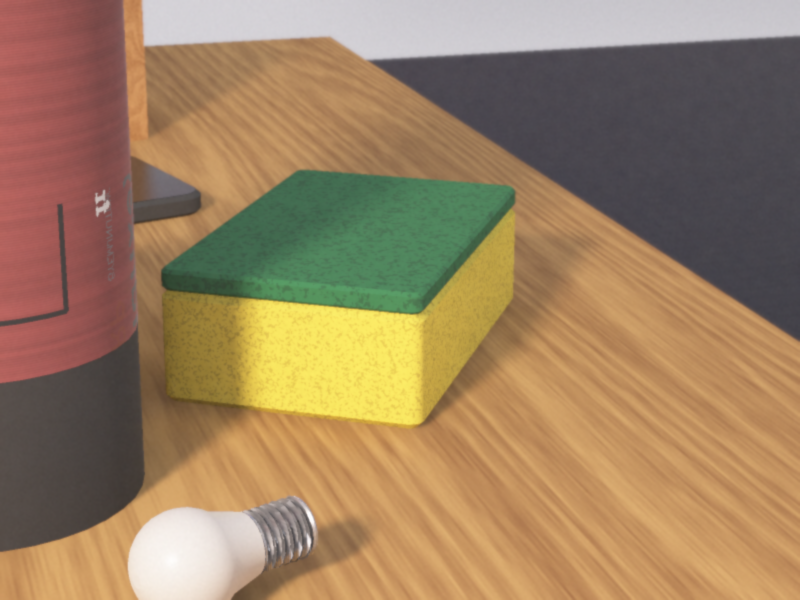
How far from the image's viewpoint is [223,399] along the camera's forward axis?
46.9 centimetres

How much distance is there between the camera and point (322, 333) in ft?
1.493

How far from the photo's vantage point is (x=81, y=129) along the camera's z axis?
376 mm

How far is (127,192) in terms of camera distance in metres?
0.399

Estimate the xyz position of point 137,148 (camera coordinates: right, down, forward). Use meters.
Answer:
(-0.111, -0.064, 0.745)

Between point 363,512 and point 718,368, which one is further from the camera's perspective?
point 718,368

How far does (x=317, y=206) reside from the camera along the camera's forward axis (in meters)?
0.521

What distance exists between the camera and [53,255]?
1.238ft

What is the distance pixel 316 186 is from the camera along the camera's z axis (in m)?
0.543

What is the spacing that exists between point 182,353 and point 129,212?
0.075 m

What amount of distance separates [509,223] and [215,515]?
202 mm

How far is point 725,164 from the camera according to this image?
162.17 inches

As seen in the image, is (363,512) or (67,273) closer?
(67,273)

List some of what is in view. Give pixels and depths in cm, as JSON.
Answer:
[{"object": "bulb", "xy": [217, 549], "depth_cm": 35.3}]

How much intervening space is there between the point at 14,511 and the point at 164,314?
0.092 m

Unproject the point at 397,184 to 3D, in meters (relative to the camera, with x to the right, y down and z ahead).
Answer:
(-0.001, -0.036, 0.545)

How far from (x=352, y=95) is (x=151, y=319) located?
330 mm

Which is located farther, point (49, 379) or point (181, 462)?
point (181, 462)
